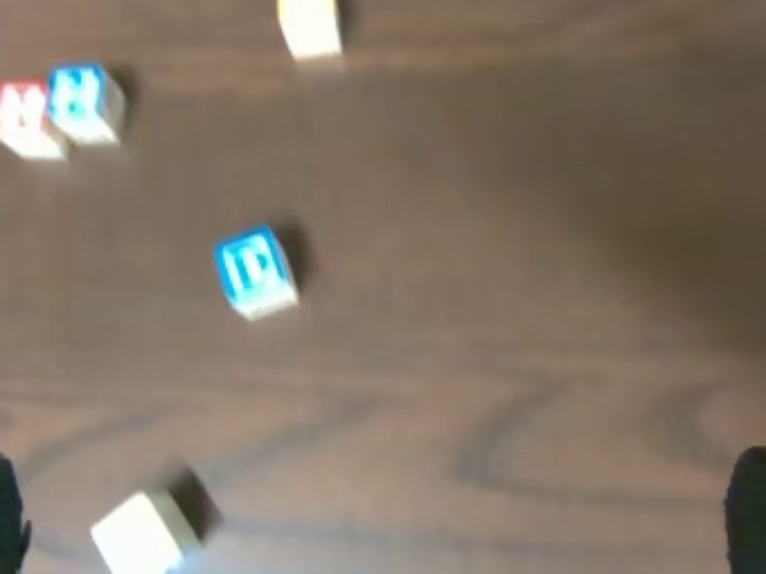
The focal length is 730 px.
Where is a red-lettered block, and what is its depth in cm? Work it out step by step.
Position in the image: (21, 127)
Edge pixels: (29, 82), (29, 156)
Size in the image = 156 - 82 = 74 px
Physical size ≈ 4.2 cm
Depth = focal length · physical size / size in the image = 730 · 4.2 / 74 = 41.4 cm
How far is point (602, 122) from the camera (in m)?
0.388
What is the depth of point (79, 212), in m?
0.410
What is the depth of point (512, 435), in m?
0.343
